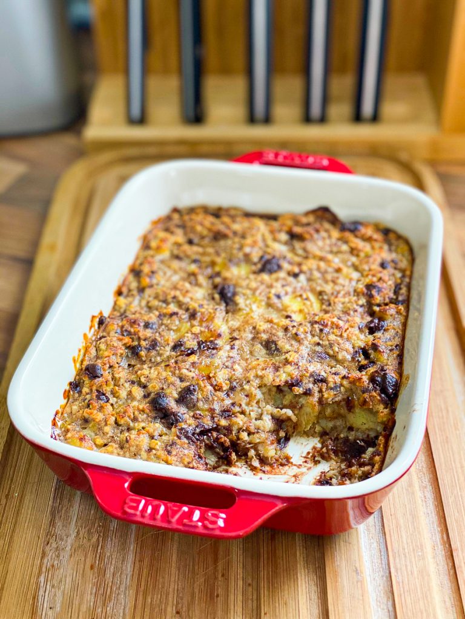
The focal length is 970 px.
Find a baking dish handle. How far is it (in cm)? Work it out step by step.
Location: (176, 511)
Edges: (92, 491), (286, 506)
Size in the image = √((286 − 92)² + (506 − 491)²) = 195 px
Actual size ≈ 9.3 cm
Distance = focal length × actual size / size in the image = 970 × 9.3 / 195 = 46.3 cm
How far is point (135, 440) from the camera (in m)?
0.515
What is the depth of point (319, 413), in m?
0.545
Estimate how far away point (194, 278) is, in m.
0.620
